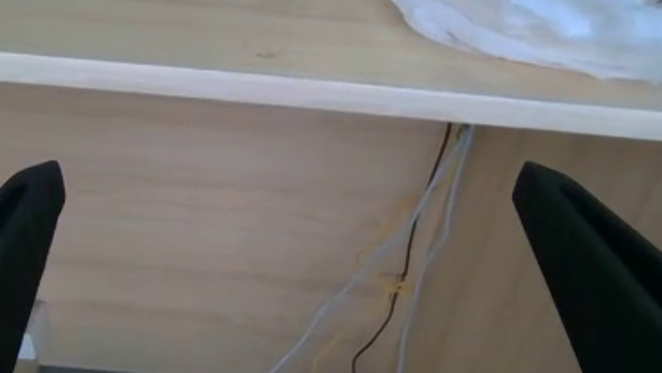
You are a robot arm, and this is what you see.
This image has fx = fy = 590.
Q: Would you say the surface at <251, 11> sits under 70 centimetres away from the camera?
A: yes
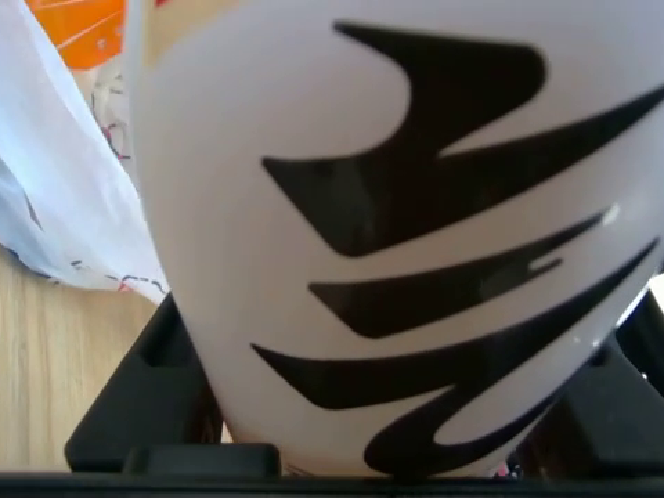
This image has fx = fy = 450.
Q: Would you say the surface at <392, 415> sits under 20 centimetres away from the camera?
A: yes
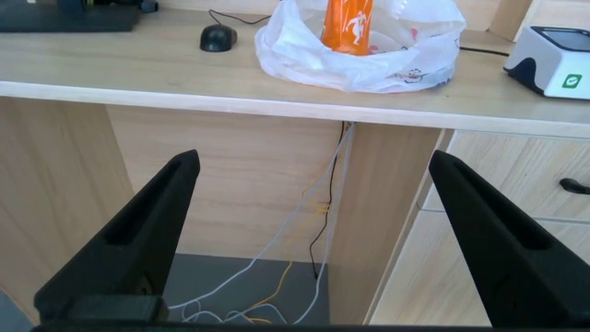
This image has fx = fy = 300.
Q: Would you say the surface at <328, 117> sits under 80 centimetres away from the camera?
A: yes
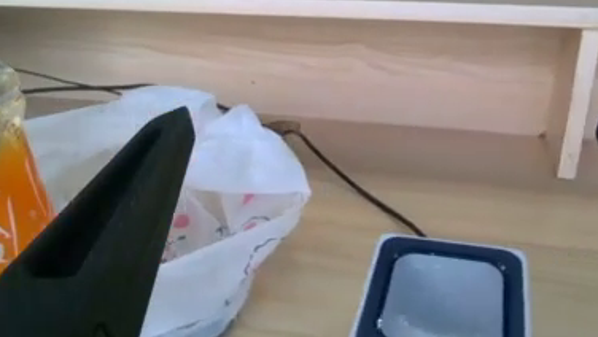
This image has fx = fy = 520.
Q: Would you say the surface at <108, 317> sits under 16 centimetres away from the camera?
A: yes
